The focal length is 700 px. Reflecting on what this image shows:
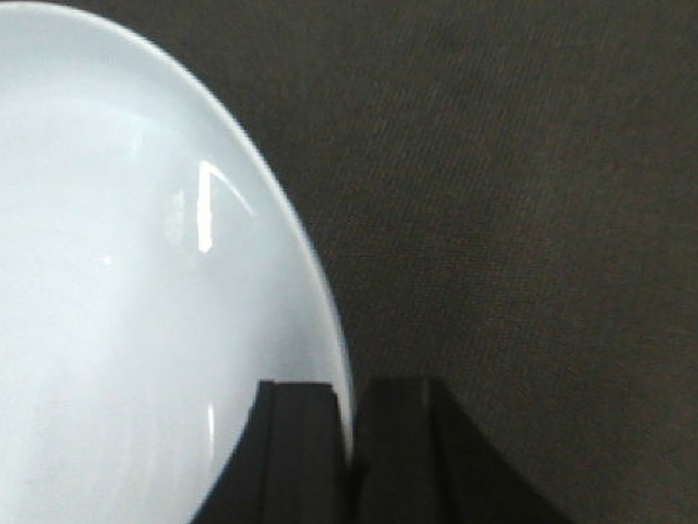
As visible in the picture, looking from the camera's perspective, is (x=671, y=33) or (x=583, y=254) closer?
(x=583, y=254)

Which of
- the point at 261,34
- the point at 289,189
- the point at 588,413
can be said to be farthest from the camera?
the point at 261,34

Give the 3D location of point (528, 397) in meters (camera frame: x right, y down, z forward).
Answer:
(0.063, 0.048, 0.250)

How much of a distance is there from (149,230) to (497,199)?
0.156m

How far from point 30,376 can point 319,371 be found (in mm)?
76

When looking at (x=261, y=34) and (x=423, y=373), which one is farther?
(x=261, y=34)

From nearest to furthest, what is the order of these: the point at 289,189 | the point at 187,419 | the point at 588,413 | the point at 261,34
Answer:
the point at 187,419 < the point at 588,413 < the point at 289,189 < the point at 261,34

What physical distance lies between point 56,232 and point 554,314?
6.87 inches

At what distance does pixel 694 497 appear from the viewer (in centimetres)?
24.2

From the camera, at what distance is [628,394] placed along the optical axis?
25.2cm

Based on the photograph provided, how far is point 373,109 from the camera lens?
0.286m

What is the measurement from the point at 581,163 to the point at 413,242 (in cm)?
7.7

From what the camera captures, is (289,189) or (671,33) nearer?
(289,189)

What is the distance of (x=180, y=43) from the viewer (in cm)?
28.9

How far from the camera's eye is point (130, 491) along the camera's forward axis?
0.503 feet

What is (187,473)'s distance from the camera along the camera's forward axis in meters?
0.151

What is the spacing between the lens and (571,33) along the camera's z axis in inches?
11.98

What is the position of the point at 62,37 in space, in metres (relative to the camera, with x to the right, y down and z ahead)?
(-0.063, -0.050, 0.154)

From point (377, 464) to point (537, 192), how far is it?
20.4 centimetres

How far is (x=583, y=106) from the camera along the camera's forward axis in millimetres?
292

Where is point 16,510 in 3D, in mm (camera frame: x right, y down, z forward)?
(-75, 56, 162)

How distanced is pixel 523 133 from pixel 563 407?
4.32 inches

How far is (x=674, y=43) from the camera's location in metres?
0.304
